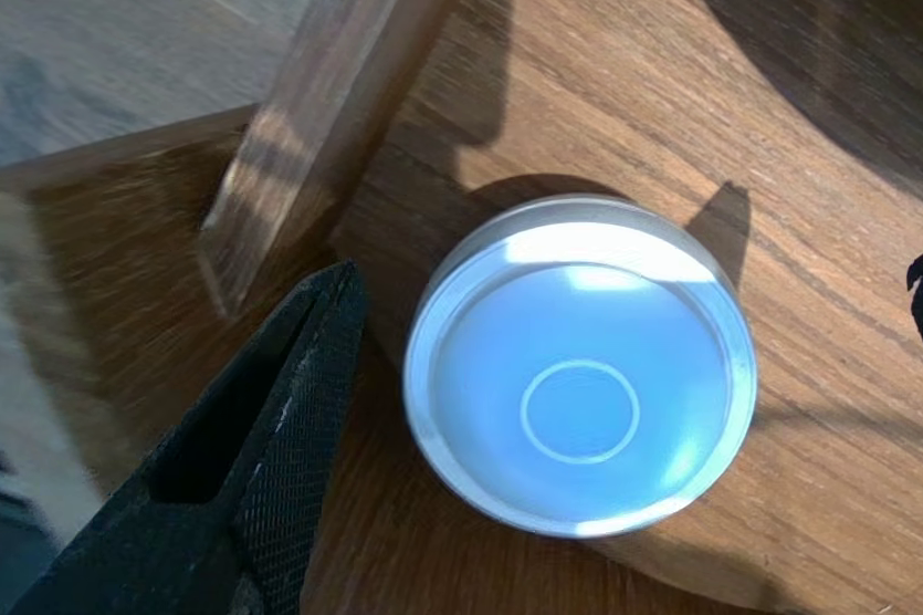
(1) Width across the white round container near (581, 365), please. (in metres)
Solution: 0.075 metres
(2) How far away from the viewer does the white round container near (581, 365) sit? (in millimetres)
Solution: 148 millimetres
